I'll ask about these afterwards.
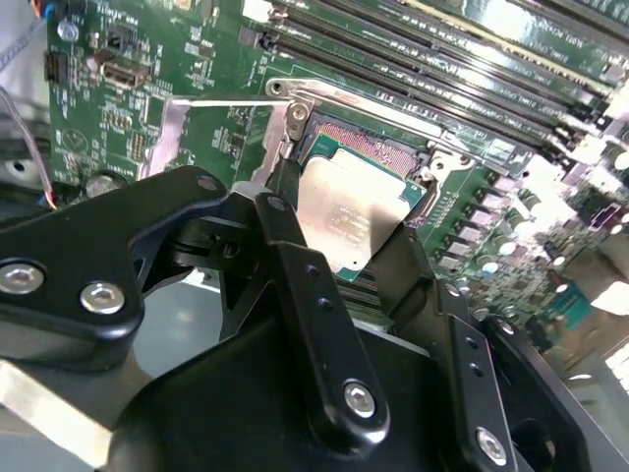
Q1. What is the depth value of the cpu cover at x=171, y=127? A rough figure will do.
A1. Approximately 0.13 m.

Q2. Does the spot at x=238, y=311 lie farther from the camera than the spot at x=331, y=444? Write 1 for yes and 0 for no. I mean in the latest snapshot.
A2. 1

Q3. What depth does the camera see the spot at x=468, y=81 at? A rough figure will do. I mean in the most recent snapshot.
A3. Somewhere near 0.16 m.

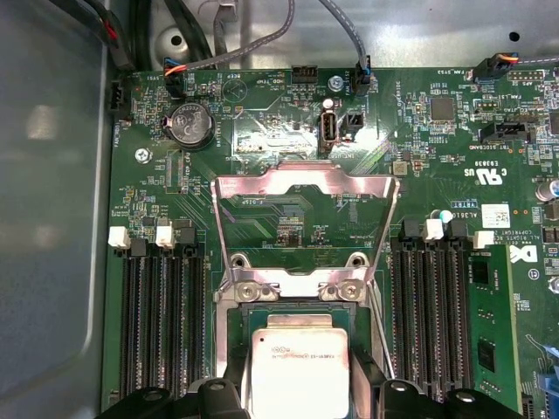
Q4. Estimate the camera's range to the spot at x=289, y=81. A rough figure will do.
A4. 0.17 m from the camera.

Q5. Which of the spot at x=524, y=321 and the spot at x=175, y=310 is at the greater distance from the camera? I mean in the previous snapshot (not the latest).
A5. The spot at x=524, y=321 is deeper.

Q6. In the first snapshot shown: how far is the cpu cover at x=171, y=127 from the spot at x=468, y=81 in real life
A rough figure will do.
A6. About 0.12 m, straight-line.

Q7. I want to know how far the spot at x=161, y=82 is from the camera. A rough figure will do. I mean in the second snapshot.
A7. 0.17 m from the camera.

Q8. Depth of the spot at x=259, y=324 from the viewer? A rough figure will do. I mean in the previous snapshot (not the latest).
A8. I'd estimate 0.07 m.

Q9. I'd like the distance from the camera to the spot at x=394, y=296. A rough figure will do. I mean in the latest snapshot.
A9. About 0.16 m from the camera.

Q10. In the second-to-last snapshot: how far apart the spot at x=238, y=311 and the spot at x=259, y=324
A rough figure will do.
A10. It comes to 0.03 m.

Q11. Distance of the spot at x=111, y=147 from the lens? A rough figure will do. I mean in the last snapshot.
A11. 0.17 m from the camera.

